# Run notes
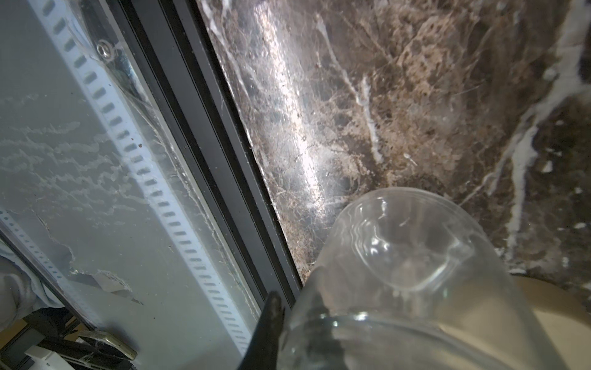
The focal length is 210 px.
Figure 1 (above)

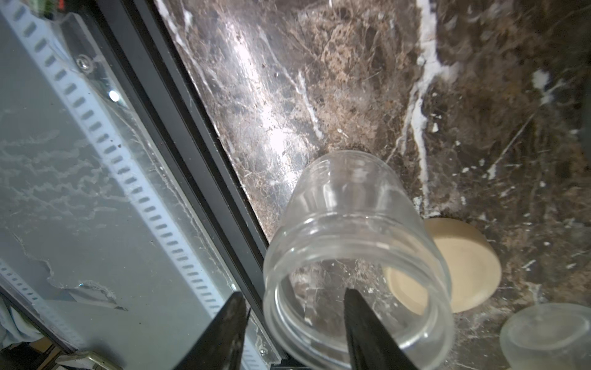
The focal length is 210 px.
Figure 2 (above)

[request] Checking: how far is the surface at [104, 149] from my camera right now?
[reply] Around 8.0 inches.
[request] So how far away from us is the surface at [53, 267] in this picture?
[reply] Around 12.3 inches.
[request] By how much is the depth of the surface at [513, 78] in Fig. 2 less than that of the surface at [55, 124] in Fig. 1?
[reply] 2.8 inches.
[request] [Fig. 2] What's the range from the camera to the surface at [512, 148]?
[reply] Around 5.5 inches.
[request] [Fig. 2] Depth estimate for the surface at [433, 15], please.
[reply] Around 4.8 inches.
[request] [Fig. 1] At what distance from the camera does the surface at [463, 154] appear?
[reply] Around 4.4 inches.
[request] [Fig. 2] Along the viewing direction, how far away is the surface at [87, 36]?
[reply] Around 6.4 inches.
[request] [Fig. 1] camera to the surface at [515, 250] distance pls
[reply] Around 5.0 inches.
